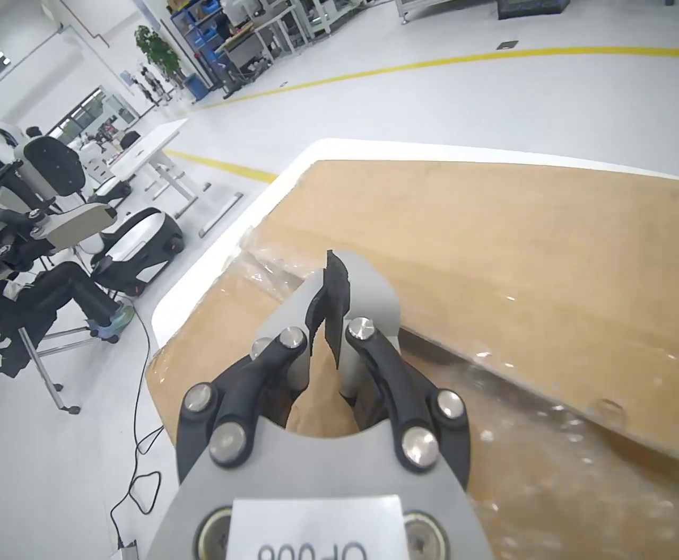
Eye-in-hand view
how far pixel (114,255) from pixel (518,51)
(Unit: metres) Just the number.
3.03
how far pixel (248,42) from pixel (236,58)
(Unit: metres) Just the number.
0.36
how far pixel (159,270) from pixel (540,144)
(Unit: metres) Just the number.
2.46
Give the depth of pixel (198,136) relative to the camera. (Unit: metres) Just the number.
3.74
